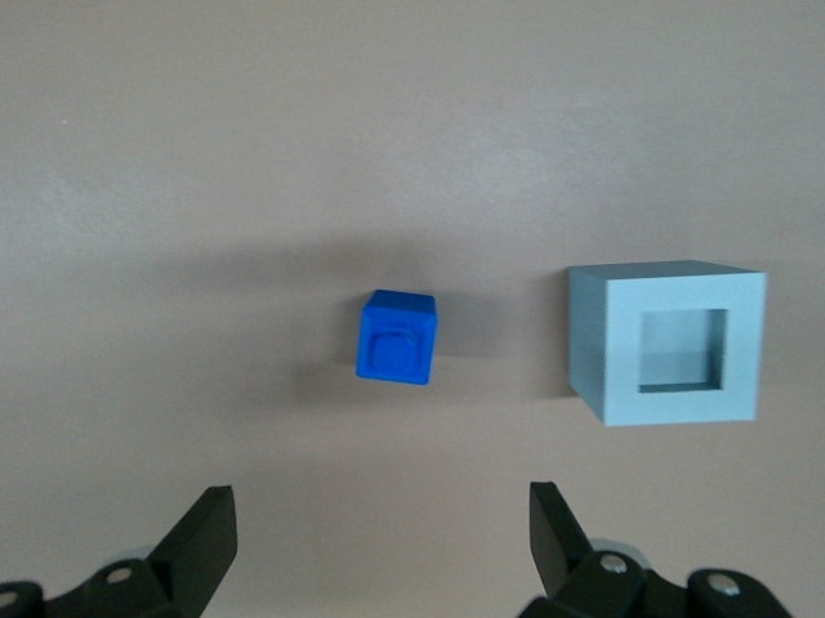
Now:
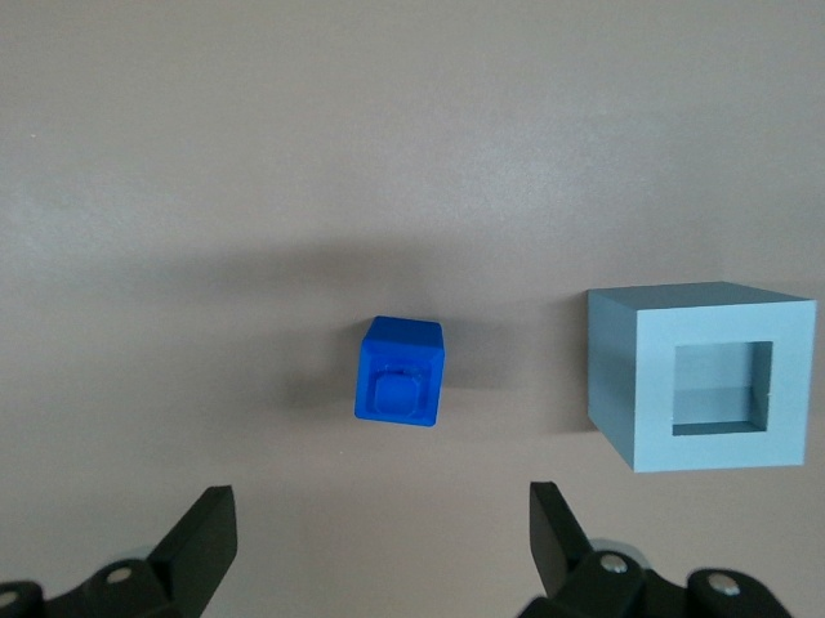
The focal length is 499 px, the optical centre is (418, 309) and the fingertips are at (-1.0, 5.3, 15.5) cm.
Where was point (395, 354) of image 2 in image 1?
[392, 319]
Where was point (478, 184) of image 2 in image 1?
[470, 169]
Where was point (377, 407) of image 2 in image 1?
[376, 365]
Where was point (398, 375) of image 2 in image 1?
[395, 336]
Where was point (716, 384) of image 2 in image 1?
[678, 348]
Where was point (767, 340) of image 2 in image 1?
[723, 308]
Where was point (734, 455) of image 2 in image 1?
[693, 410]
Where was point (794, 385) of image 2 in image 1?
[746, 348]
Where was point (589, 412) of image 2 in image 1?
[570, 379]
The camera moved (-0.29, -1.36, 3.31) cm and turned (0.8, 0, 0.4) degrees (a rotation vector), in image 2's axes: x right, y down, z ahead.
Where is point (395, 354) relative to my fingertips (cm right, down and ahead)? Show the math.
In image 1: (392, 319)
Lens distortion: small
Without the rotation = (392, 319) rotated by (-0.8, 0, -0.4) degrees = (392, 326)
Disparity in y = 326 - 354 = -28 px
Pixels from centre = 326 - 309 = 17 px
Depth = (focal length · move down - pixels from centre · move ahead) / disparity = (499 · (-1.36) - 17 · 3.31) / (-28) = (-678.64 - 56.27) / (-28) = -734.91 / (-28) = 26.2 cm
Right of the camera = (x - centre x) · depth / focal length = (395 - 418) · 26.2 / 499 = -1.2 cm
Down from the camera = (y - centre y) · depth / focal length = (354 - 309) · 26.2 / 499 = 2.4 cm
From the fingertips = (right, down, depth) - fingertips = (-1.2, 2.4, 26.2) - (-1.0, 5.3, 15.5) = (-0.2, -2.9, 10.7) cm
Between the fingers? no
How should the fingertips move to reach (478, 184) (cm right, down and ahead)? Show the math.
In image 1: (470, 169)
Lens distortion: small
Without the rotation = (470, 169) rotated by (-0.8, 0, -0.4) degrees = (469, 176)
Disparity in x = 469 - 478 = -9 px, too small to triangulate
Depth ≈ 31.8 cm
Right of the camera = (x - centre x) · depth / focal length = (478 - 418) · 31.8 / 499 = 3.8 cm
Down from the camera = (y - centre y) · depth / focal length = (184 - 309) · 31.8 / 499 = -8.0 cm
From the fingertips = (right, down, depth) - fingertips = (3.8, -8.0, 31.8) - (-1.0, 5.3, 15.5) = (4.8, -13.3, 16.3) cm
Between the fingers? no
